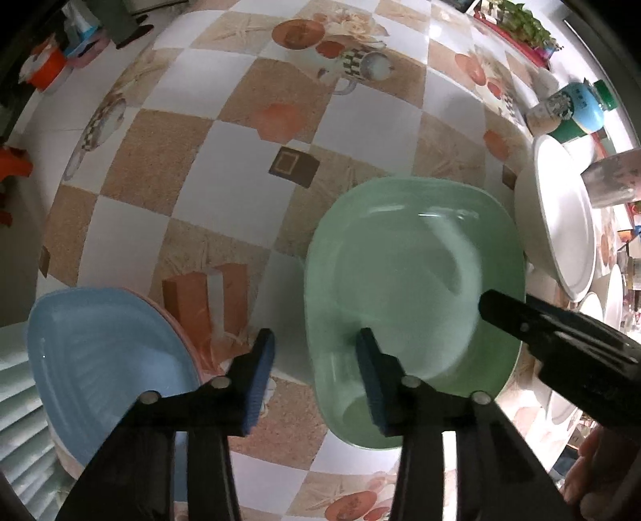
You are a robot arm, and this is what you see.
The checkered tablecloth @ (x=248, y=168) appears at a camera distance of 5 inches.
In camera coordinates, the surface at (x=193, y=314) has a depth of 5 inches.
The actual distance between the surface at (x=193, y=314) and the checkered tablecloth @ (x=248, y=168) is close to 3 inches.
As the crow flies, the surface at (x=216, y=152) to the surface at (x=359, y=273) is 4 inches.
